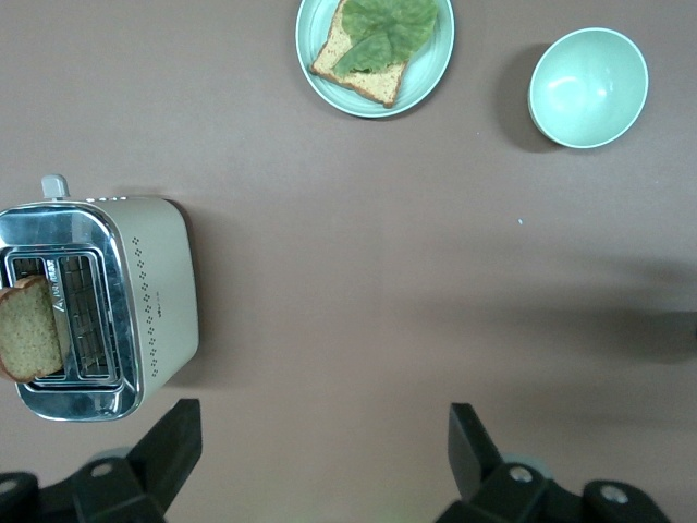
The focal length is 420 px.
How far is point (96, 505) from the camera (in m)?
0.093
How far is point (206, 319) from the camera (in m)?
0.636
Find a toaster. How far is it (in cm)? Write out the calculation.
Pixel: (112, 256)
Opposite edges: (91, 199), (108, 419)
Size in the image = √((108 − 91)² + (419 − 199)²) = 221 px
Physical size ≈ 25.0 cm
Depth = focal length × physical size ÷ size in the image = 420 × 25.0 ÷ 221 = 47.5 cm
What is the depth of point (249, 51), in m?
0.559
